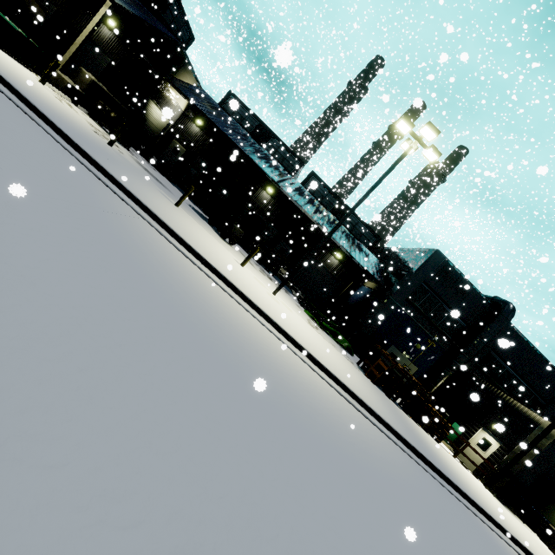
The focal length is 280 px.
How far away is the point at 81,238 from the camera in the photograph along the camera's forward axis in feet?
14.4

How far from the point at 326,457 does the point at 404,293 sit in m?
19.1

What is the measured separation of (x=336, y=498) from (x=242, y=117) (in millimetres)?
33168

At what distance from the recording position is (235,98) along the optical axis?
29375mm

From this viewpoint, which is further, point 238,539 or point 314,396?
point 314,396

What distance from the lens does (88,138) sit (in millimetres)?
10125

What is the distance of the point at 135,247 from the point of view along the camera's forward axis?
5.77 metres

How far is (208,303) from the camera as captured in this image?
6.39m

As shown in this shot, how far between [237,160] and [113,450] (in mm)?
18245

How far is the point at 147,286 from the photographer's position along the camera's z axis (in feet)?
15.6

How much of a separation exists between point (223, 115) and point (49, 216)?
81.1 ft

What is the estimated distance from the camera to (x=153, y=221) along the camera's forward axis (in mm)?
8211

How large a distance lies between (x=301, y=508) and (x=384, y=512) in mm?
2459

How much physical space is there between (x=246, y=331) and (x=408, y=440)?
7.23 m

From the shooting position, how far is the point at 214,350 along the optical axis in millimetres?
4684

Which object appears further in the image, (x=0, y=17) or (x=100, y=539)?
(x=0, y=17)

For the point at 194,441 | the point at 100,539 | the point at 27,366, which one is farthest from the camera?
the point at 194,441

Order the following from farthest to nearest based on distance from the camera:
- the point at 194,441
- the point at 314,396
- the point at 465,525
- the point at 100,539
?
the point at 465,525, the point at 314,396, the point at 194,441, the point at 100,539

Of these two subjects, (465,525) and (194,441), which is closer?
(194,441)

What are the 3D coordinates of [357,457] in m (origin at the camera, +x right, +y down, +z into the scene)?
(1.64, 3.68, 5.67)

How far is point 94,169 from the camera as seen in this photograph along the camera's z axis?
803 centimetres

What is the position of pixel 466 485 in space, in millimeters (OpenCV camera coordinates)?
(7628, 8361, 11172)

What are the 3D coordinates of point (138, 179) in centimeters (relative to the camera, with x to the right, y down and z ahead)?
(-553, -391, 1103)
